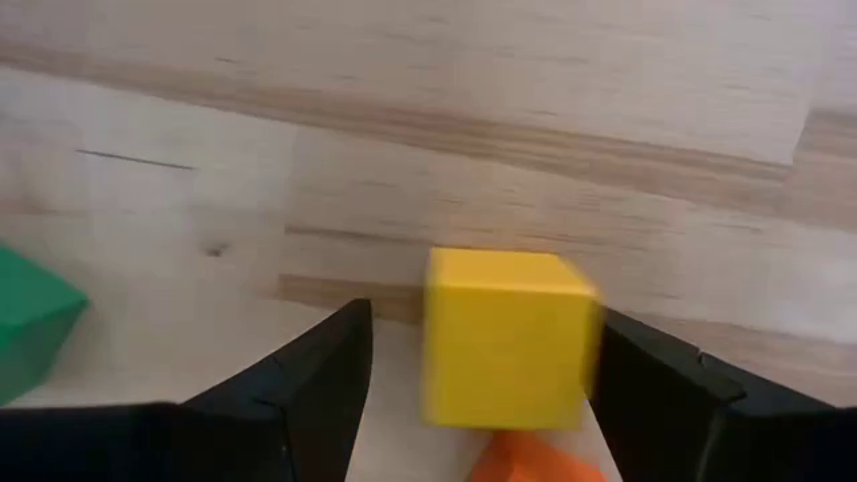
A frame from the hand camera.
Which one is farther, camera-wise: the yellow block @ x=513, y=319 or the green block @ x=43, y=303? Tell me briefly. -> The green block, it's more distant.
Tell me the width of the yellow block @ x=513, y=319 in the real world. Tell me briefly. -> 3 cm wide.
